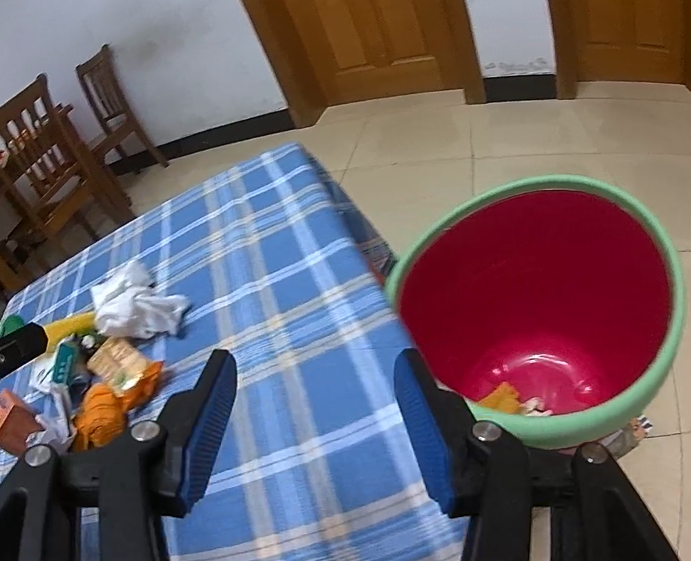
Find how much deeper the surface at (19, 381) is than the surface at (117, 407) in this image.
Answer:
About 8 centimeters.
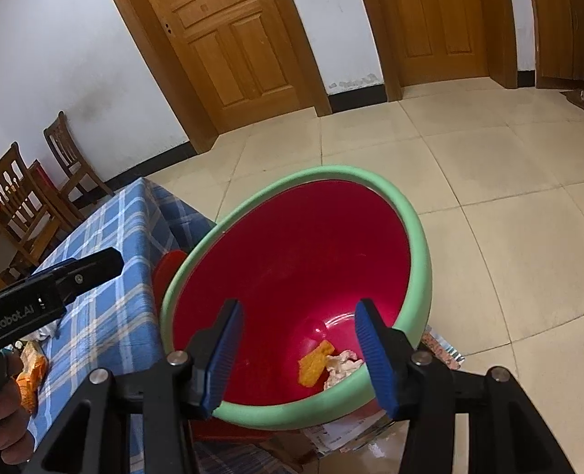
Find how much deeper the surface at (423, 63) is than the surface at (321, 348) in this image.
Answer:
About 105 centimeters.
